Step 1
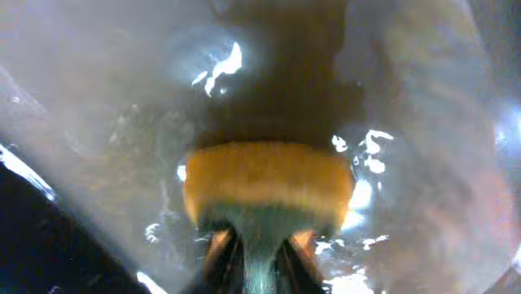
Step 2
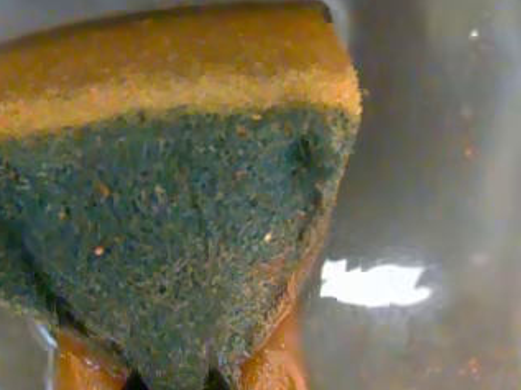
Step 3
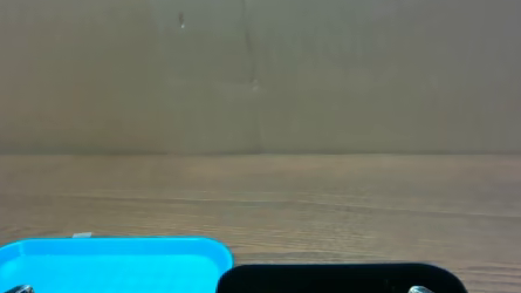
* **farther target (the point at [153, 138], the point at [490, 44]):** the point at [153, 138]
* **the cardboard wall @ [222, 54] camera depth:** 59.9 cm
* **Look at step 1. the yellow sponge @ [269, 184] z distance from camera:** 8.5 cm
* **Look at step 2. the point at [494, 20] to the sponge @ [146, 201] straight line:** 6.1 cm
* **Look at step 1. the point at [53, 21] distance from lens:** 7.8 cm
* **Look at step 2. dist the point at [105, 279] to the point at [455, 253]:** 6.4 cm
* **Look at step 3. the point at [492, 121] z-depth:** 56.2 cm
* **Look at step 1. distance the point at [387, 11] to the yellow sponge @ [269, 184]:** 6.0 cm
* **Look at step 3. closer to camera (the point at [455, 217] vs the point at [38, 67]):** the point at [455, 217]
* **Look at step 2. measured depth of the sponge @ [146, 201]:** 8.7 cm
